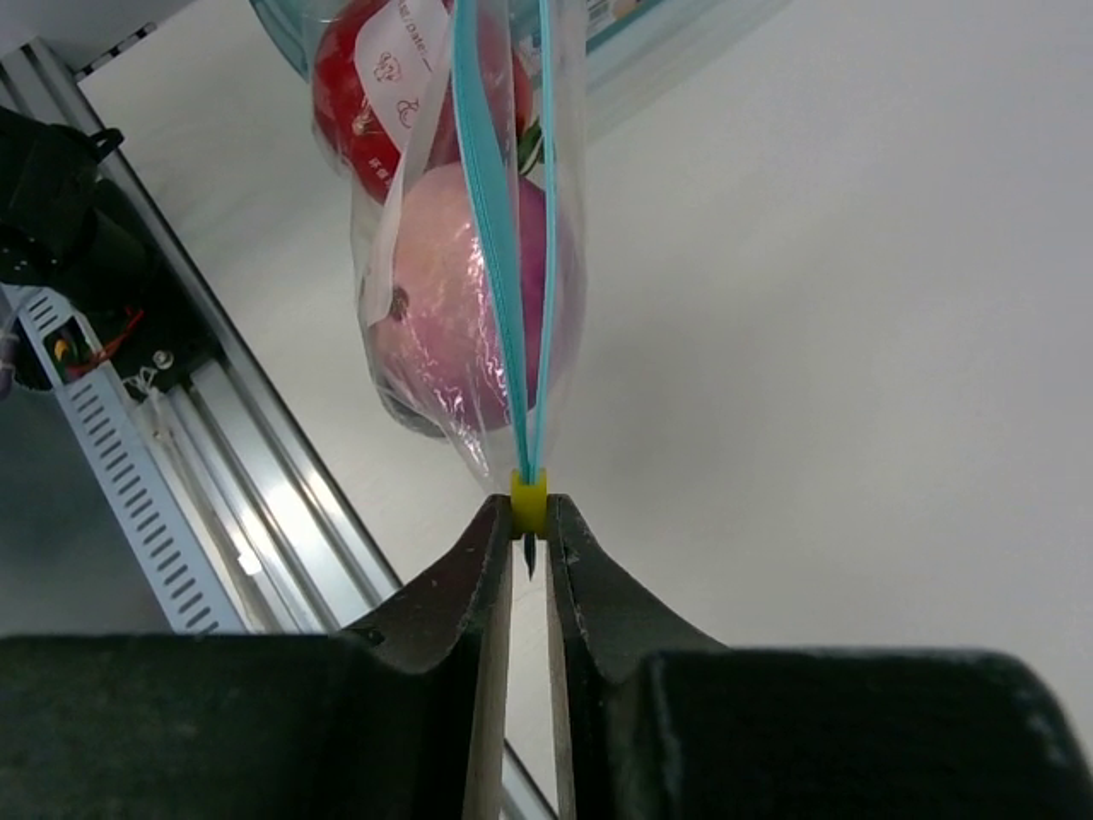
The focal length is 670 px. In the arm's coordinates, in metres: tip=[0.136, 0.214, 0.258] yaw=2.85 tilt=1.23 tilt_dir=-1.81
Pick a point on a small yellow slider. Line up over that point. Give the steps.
Small yellow slider: pixel (531, 499)
Spot straight below the gripper: (529, 506)
Gap right in the image ≈ 0.002 m
Gap up in the image ≈ 0.000 m
Image right, in the arm's axes = (cos(yaw), sin(yaw)) = (cos(2.85), sin(2.85)) = (-0.958, 0.287)
Image up, in the arm's axes = (-sin(yaw), cos(yaw)) = (-0.287, -0.958)
Move = gap right · image right + gap up · image up = 0.002 · (-0.958, 0.287) + 0.000 · (-0.287, -0.958) = (-0.002, 0.001) m
New position = tip + move = (0.136, 0.214) + (-0.002, 0.001) = (0.134, 0.215) m
Distance to move = √((-0.002)² + 0.001²) = 0.002 m
Lined up already (within 0.02 m)? 0.002 < 0.02, so yes
